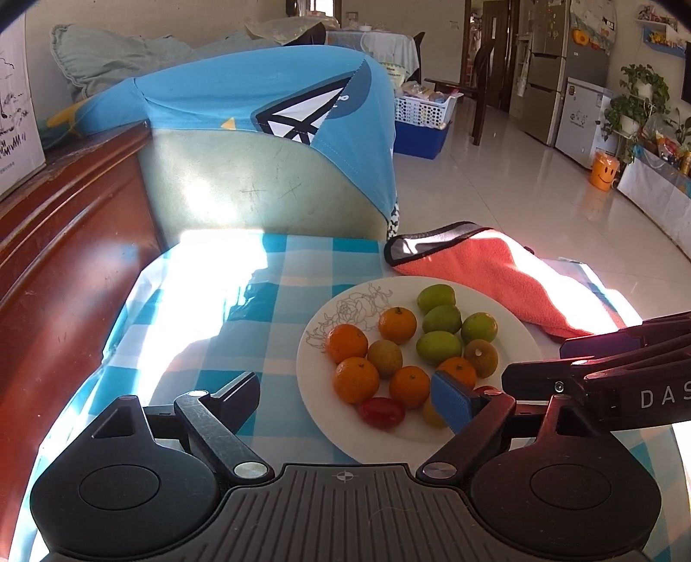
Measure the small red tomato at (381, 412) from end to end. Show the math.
Physical size ≈ 2.9 cm
Edges: (362, 402), (401, 422)
Size in pixels = sqrt((401 - 362)^2 + (422 - 402)^2) = 44 px
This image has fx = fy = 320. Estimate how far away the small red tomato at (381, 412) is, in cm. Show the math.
Depth = focal length * physical size / size in pixels = 320 * 2.9 / 44 = 21.1 cm
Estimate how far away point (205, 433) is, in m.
0.07
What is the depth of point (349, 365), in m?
0.22
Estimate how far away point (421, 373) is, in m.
0.22
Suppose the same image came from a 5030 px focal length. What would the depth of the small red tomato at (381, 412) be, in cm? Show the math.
Depth = focal length * physical size / size in pixels = 5030 * 2.9 / 44 = 331.5 cm
